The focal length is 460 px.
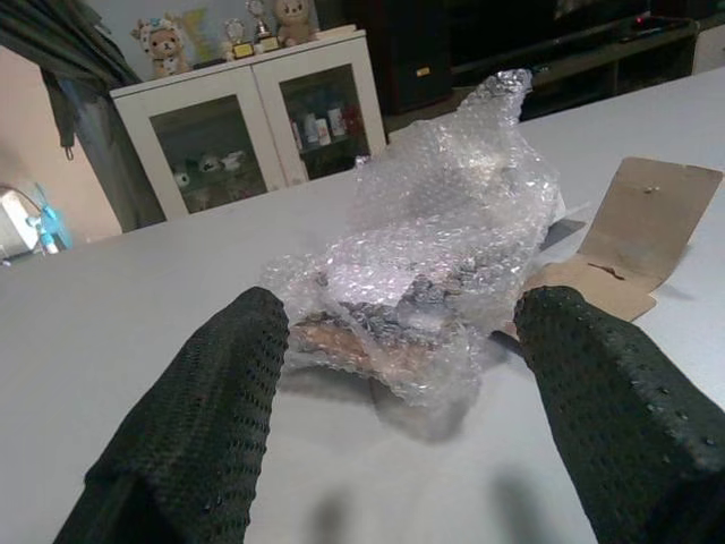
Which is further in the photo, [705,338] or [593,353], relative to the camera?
[705,338]

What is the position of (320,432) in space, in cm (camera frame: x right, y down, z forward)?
(-2.1, 7.3, 21.0)

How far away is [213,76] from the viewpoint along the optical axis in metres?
1.079

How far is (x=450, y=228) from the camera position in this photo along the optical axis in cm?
24.4

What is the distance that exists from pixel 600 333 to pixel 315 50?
4.041 feet

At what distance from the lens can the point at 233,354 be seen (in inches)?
2.92

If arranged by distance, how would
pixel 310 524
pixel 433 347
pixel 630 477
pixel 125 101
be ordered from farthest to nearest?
pixel 125 101 > pixel 433 347 > pixel 310 524 > pixel 630 477

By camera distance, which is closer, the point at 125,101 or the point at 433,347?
the point at 433,347

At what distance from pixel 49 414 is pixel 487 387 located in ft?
0.816

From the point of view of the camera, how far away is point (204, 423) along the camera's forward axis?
63mm

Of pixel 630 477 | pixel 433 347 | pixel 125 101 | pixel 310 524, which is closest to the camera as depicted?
pixel 630 477

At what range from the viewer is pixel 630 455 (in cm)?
6.4

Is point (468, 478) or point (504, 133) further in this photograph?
point (504, 133)

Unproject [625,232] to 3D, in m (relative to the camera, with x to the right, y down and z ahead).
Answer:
(0.153, -0.023, 0.269)

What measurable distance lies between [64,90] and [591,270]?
55.42 inches

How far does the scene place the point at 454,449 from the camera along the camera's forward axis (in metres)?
0.186

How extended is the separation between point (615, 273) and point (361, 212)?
18.2cm

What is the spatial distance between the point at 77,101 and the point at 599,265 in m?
1.403

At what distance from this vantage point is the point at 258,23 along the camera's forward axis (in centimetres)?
131.3

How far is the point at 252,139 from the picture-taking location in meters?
1.164

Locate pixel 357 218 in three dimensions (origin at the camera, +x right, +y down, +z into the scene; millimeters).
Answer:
(-7, -42, 364)

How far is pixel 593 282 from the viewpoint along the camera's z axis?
0.860 feet

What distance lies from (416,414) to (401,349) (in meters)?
0.030
